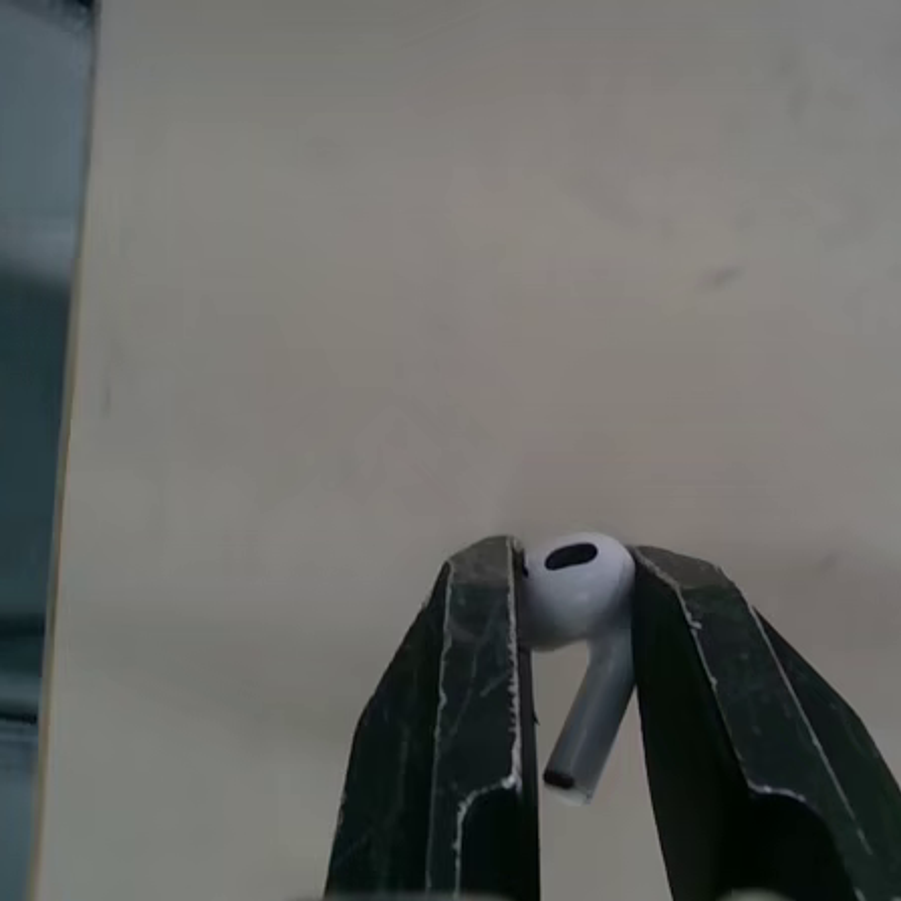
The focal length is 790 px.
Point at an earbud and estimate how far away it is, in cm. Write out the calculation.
Location: (577, 573)
Edge pixels: (580, 535), (580, 799)
Size in the image = 799 − 535 = 264 px
Real size ≈ 3.2 cm
Distance = focal length × real size ÷ size in the image = 790 × 3.2 ÷ 264 = 9.6 cm
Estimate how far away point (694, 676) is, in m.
0.07
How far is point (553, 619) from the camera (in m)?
0.09
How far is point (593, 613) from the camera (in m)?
0.09
